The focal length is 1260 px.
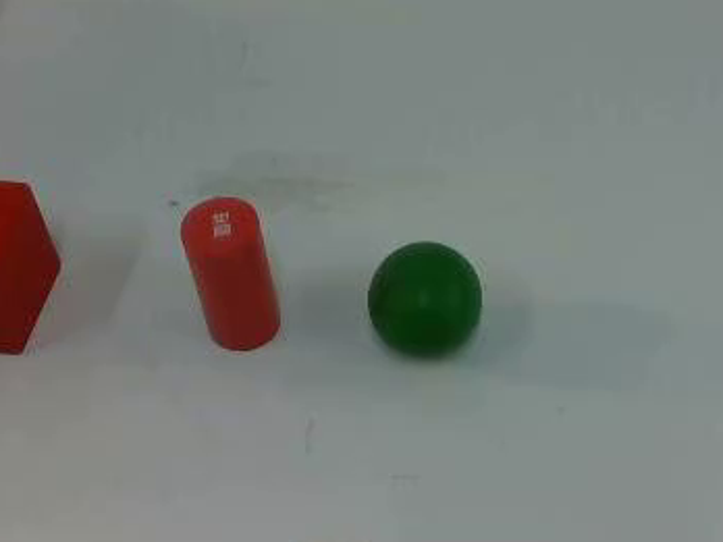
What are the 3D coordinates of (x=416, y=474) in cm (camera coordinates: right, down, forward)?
(2.0, 7.3, 45.0)

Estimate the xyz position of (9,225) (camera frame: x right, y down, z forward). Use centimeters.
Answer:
(-13.1, -1.7, 48.1)

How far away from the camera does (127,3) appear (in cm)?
64.9

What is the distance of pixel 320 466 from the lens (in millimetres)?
456

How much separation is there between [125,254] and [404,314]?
0.440ft

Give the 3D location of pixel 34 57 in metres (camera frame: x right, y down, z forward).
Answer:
(-0.157, -0.103, 0.624)

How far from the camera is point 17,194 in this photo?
491mm

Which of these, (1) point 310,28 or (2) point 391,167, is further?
(1) point 310,28

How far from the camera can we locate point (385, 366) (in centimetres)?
48.4

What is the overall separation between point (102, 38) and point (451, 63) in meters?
0.172

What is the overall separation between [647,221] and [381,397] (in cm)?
14.1

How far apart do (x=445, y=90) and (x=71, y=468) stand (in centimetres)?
24.6

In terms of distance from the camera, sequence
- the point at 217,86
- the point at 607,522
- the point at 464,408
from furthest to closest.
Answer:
1. the point at 217,86
2. the point at 464,408
3. the point at 607,522

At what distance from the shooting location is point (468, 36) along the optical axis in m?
0.614

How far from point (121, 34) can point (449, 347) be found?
26.2 cm

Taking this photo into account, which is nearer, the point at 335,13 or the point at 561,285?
the point at 561,285

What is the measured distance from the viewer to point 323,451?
0.460 metres

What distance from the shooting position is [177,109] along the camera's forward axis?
59.2 cm

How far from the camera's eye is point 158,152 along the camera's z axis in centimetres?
57.2

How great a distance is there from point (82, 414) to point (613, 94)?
10.91 inches

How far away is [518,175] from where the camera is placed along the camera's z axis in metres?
0.549

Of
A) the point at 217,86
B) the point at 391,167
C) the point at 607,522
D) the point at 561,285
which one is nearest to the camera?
the point at 607,522

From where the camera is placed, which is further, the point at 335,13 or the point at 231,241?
the point at 335,13
